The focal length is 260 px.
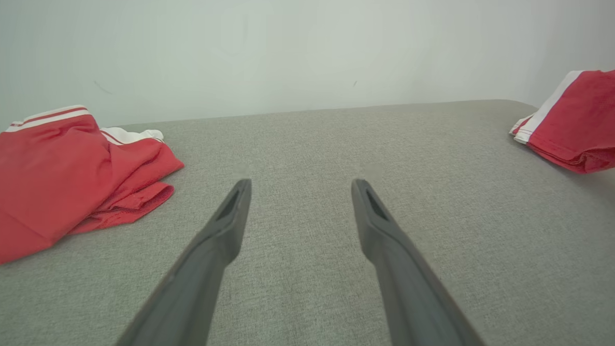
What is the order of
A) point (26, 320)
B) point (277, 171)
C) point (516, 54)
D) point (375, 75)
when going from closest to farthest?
point (26, 320)
point (277, 171)
point (375, 75)
point (516, 54)

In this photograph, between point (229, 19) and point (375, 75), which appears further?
point (375, 75)

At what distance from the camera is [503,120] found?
1.561 ft

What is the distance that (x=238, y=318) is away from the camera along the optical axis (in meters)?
0.185

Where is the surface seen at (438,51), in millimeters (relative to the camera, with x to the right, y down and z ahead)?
(336, -313, 645)

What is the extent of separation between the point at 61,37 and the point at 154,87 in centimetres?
17.8

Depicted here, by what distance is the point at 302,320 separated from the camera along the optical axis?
0.188 meters

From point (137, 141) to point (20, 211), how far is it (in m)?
0.134

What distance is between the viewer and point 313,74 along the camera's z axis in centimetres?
59.6

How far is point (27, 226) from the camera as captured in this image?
0.197m

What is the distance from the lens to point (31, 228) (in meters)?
0.198

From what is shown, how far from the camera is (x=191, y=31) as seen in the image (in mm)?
479

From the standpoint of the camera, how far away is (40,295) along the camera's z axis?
0.183 m

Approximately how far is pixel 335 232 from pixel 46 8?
2.040 ft

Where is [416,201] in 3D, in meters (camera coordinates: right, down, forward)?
(0.116, 0.030, 0.279)

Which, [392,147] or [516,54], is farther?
[516,54]

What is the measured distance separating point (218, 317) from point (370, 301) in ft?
0.372
